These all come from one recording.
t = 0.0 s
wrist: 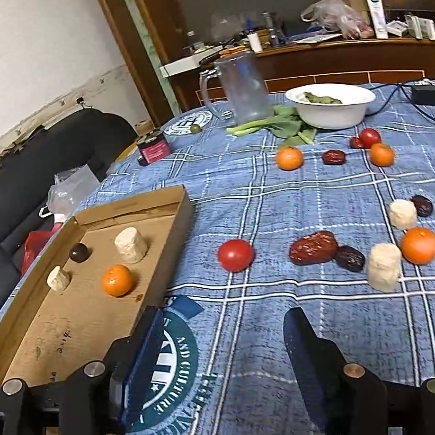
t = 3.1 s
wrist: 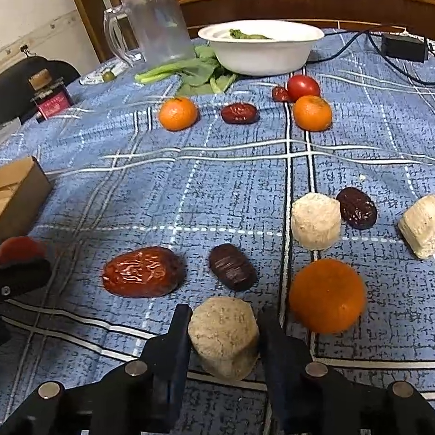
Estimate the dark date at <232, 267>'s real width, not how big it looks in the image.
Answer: 1.9 cm
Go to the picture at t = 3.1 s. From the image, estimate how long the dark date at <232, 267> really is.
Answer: 2.7 cm
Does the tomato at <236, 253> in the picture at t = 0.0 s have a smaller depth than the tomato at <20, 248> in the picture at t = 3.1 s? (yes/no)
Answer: No
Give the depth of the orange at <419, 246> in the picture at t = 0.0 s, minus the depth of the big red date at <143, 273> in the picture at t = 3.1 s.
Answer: 5.3 cm
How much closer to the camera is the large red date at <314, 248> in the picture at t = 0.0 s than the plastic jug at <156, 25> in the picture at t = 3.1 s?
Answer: 8.9 cm
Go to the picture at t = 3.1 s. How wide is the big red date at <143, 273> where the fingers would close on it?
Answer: 2.6 cm
